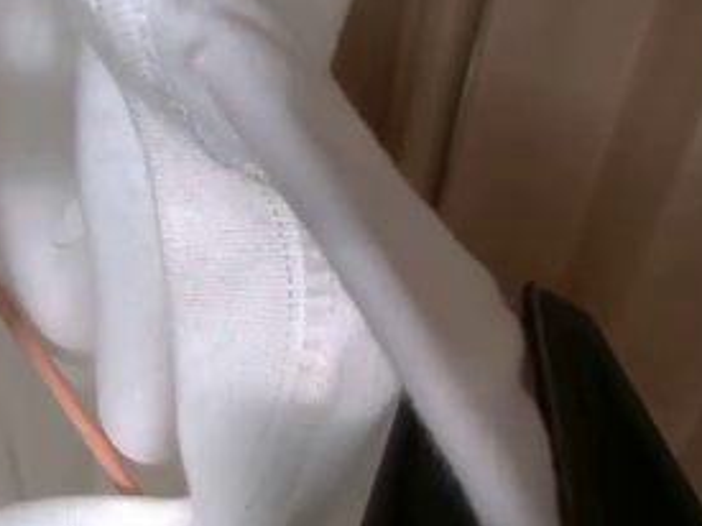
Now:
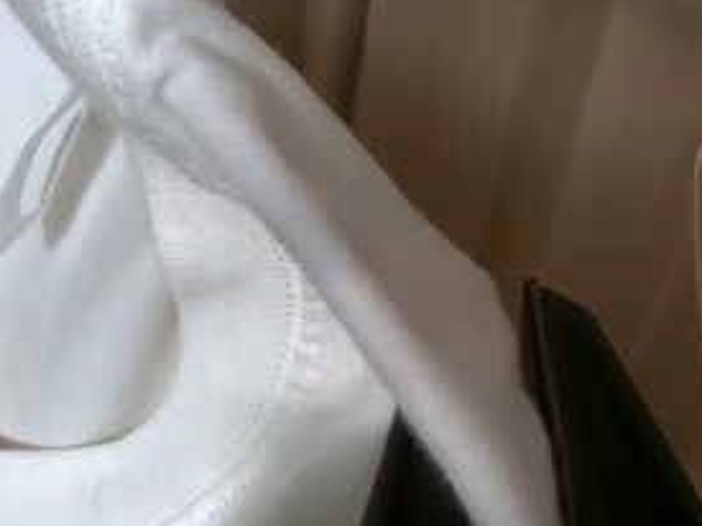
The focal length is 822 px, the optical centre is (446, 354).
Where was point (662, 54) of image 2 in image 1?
out of view
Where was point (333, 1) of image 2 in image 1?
out of view
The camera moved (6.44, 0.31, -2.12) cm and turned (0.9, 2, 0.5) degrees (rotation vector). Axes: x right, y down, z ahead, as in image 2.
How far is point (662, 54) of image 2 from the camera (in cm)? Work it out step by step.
Match in image 1: out of view, so can't triangulate
Depth by eye ≈ 55.4 cm
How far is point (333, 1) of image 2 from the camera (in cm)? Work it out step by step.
Match in image 1: out of view, so can't triangulate
Depth by eye ≈ 66.0 cm
